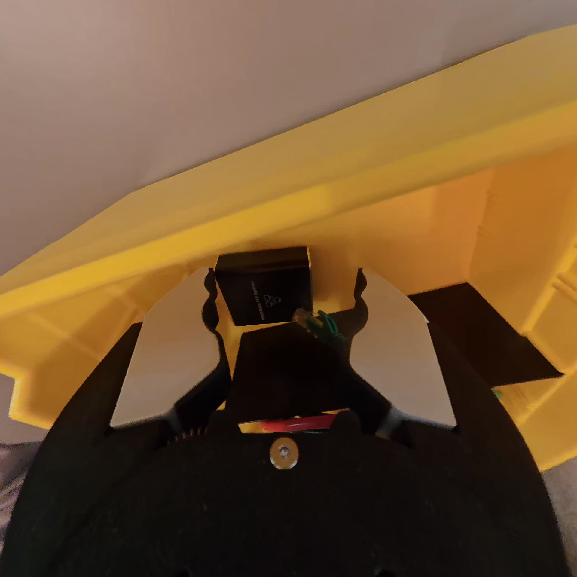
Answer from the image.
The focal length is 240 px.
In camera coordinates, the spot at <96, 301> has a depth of ten centimetres.
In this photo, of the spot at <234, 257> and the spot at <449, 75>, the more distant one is the spot at <234, 257>.
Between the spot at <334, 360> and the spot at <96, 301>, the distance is fourteen centimetres.
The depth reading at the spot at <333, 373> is sixteen centimetres.
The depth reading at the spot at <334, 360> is seventeen centimetres.
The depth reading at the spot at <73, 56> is nine centimetres.
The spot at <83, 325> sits nine centimetres from the camera.
